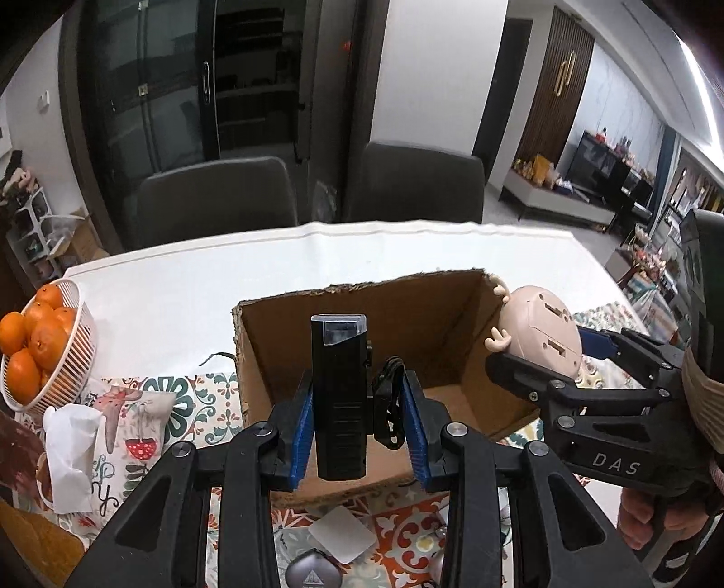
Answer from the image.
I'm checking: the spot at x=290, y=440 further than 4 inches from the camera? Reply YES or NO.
NO
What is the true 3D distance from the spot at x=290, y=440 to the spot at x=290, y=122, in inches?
127.1 inches
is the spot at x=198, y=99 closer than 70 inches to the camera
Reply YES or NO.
YES
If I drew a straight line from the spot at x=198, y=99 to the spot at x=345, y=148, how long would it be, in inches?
32.7 inches
